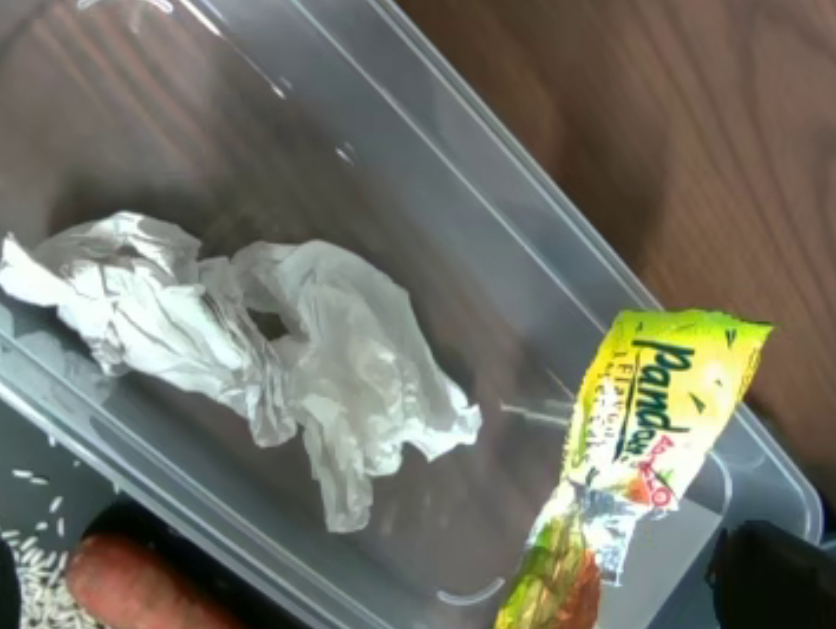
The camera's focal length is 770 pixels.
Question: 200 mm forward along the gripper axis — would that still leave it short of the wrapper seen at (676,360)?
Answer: No

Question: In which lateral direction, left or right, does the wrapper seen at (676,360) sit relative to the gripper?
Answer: right

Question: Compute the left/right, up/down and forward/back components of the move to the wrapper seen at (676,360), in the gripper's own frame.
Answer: Right 95 mm, down 47 mm, forward 127 mm

